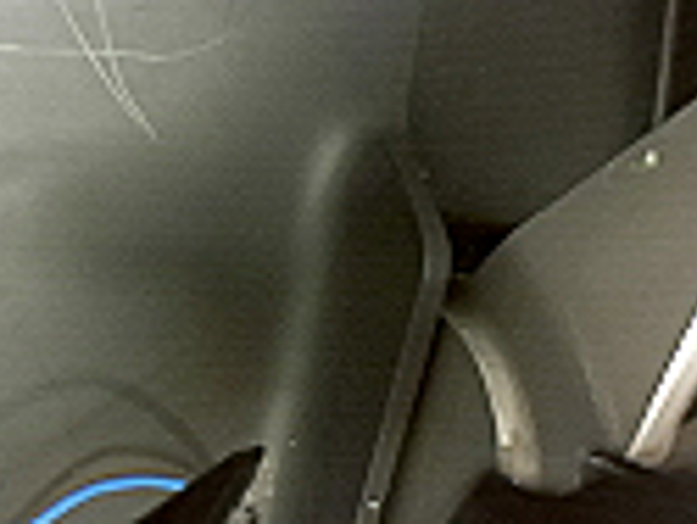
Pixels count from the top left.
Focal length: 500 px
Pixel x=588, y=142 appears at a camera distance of 291 mm.
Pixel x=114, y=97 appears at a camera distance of 163 mm.
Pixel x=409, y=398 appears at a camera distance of 177 mm.
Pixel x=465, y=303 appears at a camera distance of 178 mm.
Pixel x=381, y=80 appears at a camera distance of 199 mm.
